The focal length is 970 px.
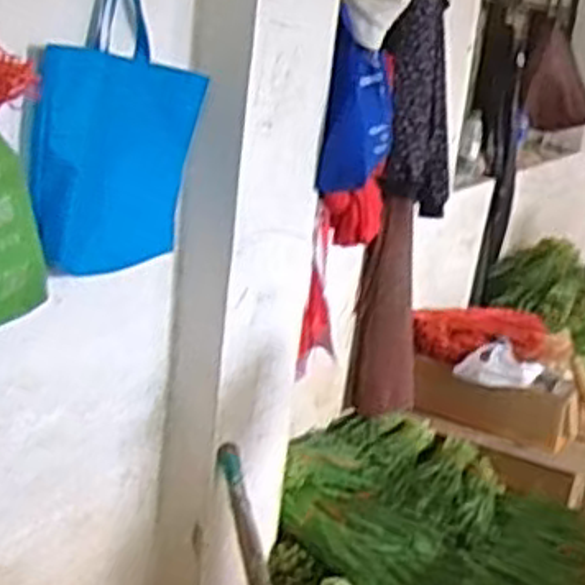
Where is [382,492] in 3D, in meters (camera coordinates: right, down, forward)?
(0.195, 0.437, 2.160)

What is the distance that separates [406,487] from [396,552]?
203 mm

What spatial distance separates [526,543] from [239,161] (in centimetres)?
111.4

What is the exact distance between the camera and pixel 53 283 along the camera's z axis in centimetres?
135.0

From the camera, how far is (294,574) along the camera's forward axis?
1947 mm

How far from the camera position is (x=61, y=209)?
126.6 cm

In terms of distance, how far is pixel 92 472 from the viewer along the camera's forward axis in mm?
1544

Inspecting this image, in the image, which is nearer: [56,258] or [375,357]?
[56,258]

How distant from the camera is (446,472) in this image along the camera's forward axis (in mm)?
2294

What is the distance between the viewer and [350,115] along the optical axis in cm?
171.7

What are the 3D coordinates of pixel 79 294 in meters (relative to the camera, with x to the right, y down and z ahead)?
(-0.311, 0.003, 1.407)

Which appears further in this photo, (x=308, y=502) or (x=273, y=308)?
(x=308, y=502)

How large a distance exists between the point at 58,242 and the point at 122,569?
685mm

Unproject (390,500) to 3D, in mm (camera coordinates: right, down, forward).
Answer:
(212, 451, 2145)

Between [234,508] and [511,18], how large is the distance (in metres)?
1.76

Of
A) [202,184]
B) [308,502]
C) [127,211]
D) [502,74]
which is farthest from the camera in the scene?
[502,74]

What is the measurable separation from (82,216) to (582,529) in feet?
4.67

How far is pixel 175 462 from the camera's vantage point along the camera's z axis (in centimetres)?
168.7

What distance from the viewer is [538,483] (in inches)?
94.41

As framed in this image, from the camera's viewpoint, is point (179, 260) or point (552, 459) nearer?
point (179, 260)

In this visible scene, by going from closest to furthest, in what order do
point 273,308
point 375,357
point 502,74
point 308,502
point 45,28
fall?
point 45,28, point 273,308, point 308,502, point 375,357, point 502,74

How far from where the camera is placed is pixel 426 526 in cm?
210.6

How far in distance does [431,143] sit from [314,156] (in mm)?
481
